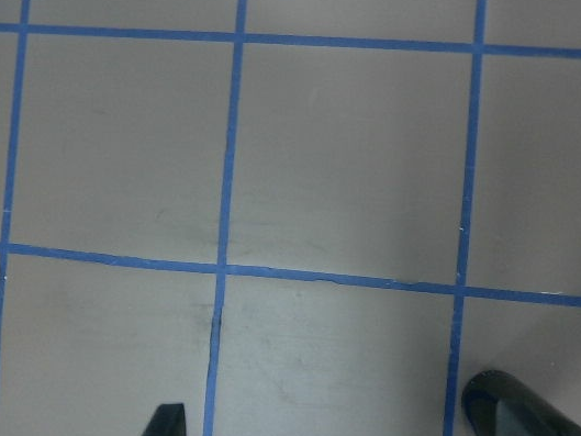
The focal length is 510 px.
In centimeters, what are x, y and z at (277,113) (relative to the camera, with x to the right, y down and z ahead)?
(-1.3, -10.6, 52.0)

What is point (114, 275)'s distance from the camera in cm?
53.6

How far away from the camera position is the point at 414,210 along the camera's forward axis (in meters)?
0.50

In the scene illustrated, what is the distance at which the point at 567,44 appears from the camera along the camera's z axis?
488 mm

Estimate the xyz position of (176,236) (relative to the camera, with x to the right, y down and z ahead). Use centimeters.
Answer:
(-11.8, 1.9, 52.9)

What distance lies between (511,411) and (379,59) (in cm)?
43.0

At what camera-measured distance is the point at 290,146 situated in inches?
20.38

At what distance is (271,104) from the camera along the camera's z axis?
52.1 centimetres

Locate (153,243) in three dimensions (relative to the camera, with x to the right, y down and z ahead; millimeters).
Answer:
(-143, 26, 532)

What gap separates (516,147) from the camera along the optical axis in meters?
0.49

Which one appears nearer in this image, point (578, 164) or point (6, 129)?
point (578, 164)

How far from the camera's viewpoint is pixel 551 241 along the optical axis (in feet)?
1.59

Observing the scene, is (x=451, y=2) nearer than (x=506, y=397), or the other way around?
(x=506, y=397)

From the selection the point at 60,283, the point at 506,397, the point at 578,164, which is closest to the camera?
the point at 506,397

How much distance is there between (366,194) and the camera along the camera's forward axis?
507 millimetres

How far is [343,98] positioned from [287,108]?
0.188 feet

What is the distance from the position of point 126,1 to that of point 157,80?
91 millimetres

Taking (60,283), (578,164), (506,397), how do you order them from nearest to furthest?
(506,397)
(578,164)
(60,283)

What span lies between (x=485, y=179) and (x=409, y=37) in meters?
0.16

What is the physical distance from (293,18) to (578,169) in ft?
1.04

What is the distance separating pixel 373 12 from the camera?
0.51 m

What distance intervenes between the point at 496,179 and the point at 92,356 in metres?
0.45

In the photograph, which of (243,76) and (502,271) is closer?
(502,271)
